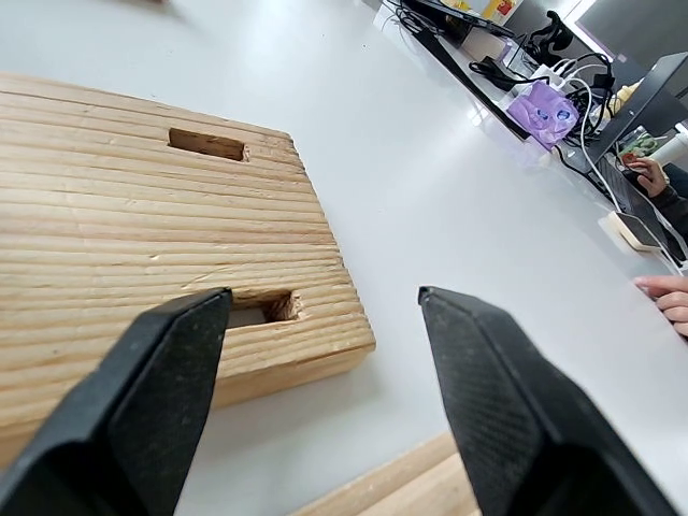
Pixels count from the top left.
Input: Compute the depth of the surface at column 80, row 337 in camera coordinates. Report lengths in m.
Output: 0.086
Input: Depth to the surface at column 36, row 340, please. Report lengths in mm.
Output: 81
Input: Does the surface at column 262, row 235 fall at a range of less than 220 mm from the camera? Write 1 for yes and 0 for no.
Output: 1
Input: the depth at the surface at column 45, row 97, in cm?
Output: 11.7
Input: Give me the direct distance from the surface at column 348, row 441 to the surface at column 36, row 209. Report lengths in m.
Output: 0.125
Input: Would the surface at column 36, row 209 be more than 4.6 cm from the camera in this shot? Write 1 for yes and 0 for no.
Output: 1
